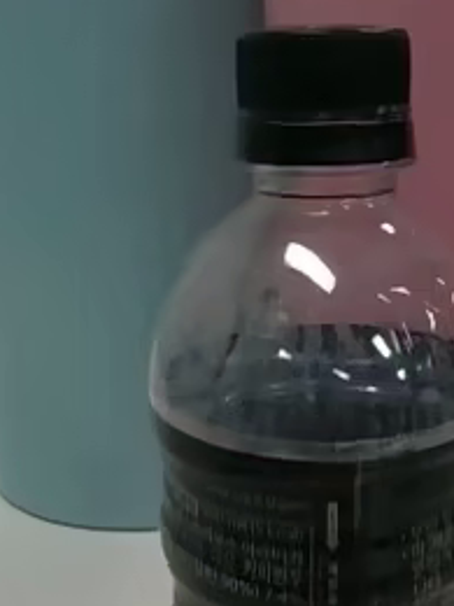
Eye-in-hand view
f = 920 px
Pixel (26, 134) is at a depth of 31.2 centimetres.
For pixel (10, 187) versus pixel (378, 3), closer to the camera is pixel (378, 3).
Looking through the camera, pixel (26, 47) is about 30.3 centimetres away.
From where the picture was taken, pixel (350, 1) is about 22.3 centimetres away.
The camera is separated from pixel (77, 120) by 30.7 centimetres.
Pixel (68, 339) sits 33.4 centimetres from the camera.
